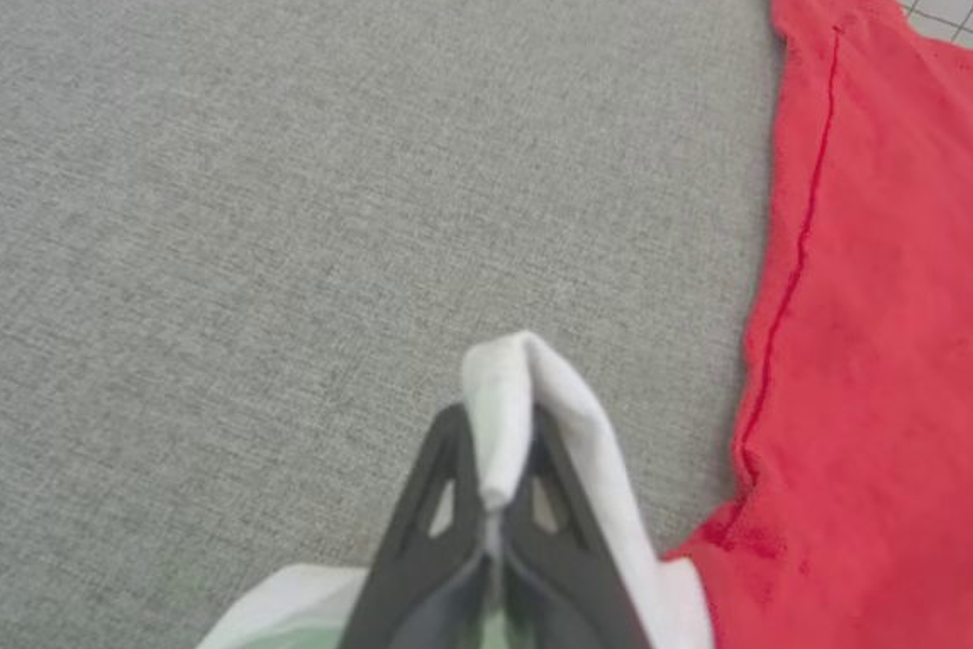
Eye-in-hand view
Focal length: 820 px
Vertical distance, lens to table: 13.7 cm
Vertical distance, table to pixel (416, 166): 0.0 cm
